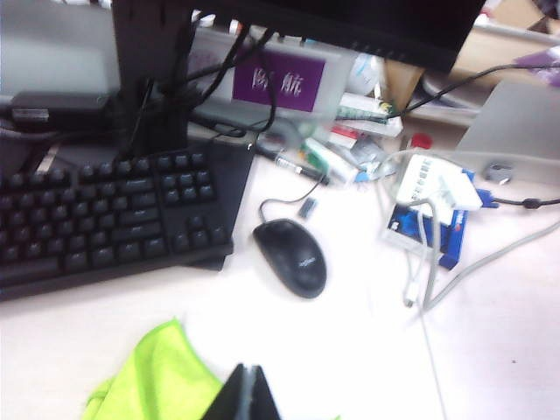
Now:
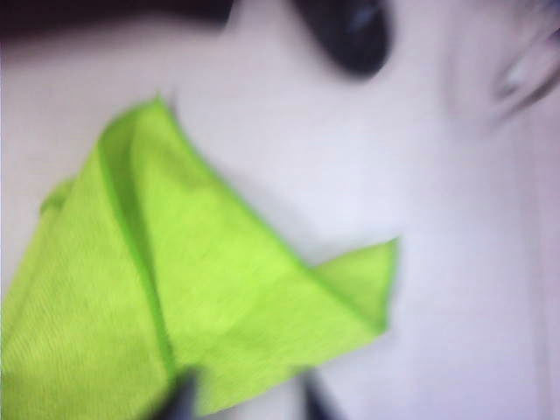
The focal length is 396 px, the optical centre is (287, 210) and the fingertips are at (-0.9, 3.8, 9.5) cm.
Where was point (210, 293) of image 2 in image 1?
out of view
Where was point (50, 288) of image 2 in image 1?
out of view
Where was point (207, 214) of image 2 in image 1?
[202, 402]
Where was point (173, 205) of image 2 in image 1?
[179, 394]
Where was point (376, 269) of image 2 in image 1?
out of view
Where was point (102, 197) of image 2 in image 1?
[134, 389]
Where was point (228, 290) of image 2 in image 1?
out of view
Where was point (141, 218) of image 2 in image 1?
[156, 405]
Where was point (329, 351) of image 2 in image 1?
out of view
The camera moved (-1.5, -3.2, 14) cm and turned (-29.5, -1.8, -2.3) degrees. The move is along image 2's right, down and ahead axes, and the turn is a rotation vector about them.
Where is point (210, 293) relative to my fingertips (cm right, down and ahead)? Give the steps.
Same point in image 1: out of view, so can't triangulate
Depth by eye ≈ 22.9 cm
Right of the camera = (x - centre x) × depth / focal length = (210 - 287) × 22.9 / 396 = -4.5 cm
Down from the camera = (y - centre y) × depth / focal length = (293 - 210) × 22.9 / 396 = 4.8 cm
From the fingertips = (right, down, depth) - fingertips = (-4.5, 4.8, 22.9) - (-0.9, 3.8, 9.5) = (-3.6, 1.0, 13.4) cm
Would closing now pinch that exact spot? no
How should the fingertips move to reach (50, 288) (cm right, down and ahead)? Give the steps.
Same point in image 1: out of view, so can't triangulate
Depth by eye ≈ 21.7 cm
Right of the camera = (x - centre x) × depth / focal length = (50 - 287) × 21.7 / 396 = -13.0 cm
Down from the camera = (y - centre y) × depth / focal length = (288 - 210) × 21.7 / 396 = 4.3 cm
From the fingertips = (right, down, depth) - fingertips = (-13.0, 4.3, 21.7) - (-0.9, 3.8, 9.5) = (-12.1, 0.5, 12.2) cm
Would closing now pinch that exact spot? no
